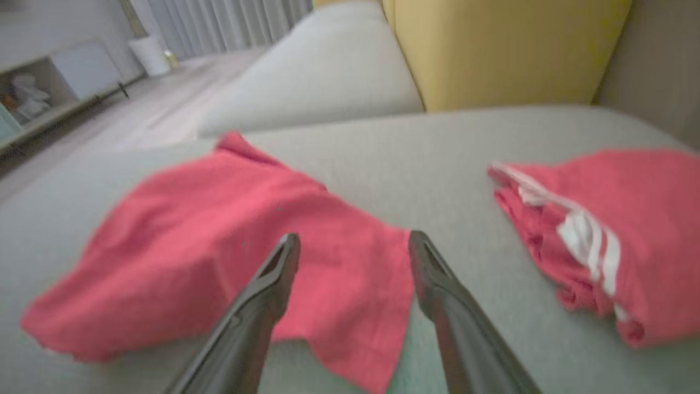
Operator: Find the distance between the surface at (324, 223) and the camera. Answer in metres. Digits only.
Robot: 0.200
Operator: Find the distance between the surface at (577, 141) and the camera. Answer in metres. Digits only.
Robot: 0.314
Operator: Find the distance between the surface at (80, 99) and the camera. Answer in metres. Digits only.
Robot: 1.972
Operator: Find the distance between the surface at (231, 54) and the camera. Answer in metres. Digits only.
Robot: 3.225
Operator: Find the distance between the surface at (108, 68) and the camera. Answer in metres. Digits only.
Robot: 2.173
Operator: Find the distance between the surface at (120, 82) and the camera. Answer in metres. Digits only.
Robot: 2.323
